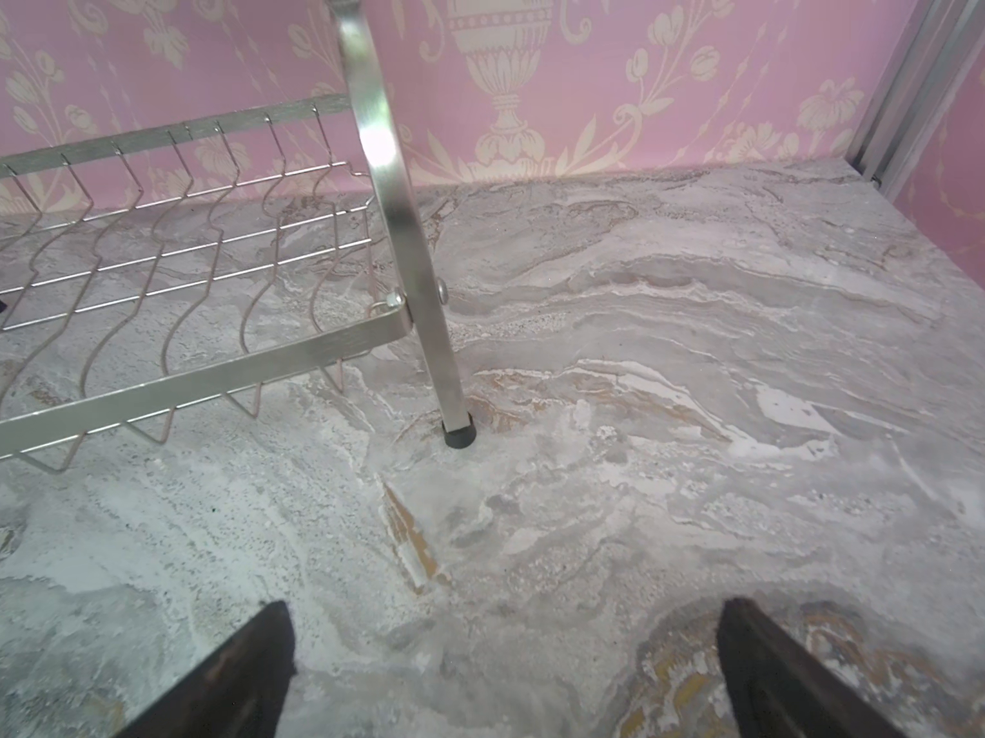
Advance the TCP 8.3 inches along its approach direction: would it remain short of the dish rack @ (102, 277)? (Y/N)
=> Y
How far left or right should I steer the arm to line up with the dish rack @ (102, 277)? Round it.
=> left: 31 centimetres
